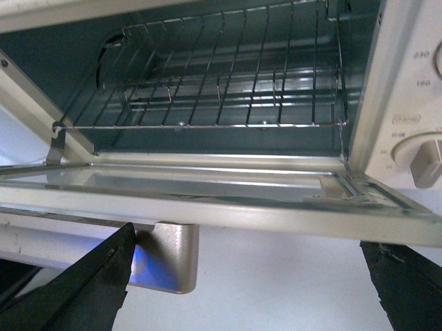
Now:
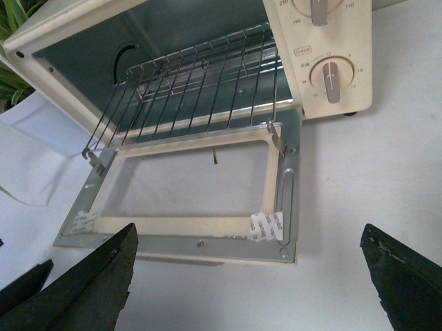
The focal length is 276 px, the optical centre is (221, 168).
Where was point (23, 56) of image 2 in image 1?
out of view
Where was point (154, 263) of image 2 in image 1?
out of view
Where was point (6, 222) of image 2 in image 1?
out of view
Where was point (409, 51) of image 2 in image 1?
out of view
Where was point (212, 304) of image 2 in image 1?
out of view
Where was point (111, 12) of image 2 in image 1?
[124, 8]
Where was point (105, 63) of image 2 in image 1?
[83, 57]
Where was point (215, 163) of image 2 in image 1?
hidden
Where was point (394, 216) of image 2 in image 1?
out of view
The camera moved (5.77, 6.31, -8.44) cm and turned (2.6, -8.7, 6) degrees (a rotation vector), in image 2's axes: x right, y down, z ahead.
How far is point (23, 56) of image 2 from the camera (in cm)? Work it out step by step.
Match in image 1: out of view, so can't triangulate
Estimated depth ≈ 29.3 cm
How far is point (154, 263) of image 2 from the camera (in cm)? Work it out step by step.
Match in image 1: out of view, so can't triangulate
Estimated depth ≈ 29.7 cm
